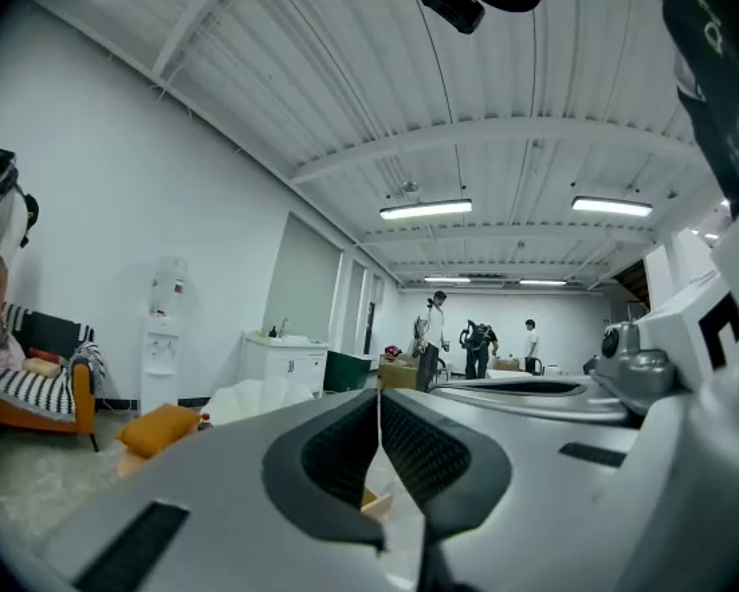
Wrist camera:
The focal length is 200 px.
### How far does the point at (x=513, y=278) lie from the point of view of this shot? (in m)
About 4.291 m.

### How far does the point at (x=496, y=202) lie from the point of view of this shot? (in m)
About 2.303 m.

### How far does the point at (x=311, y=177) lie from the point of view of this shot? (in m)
About 2.136 m.

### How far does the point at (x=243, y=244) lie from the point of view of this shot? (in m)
About 1.982 m.

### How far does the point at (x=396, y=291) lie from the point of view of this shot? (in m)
About 5.539 m.

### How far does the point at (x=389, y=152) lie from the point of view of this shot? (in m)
About 1.662 m.

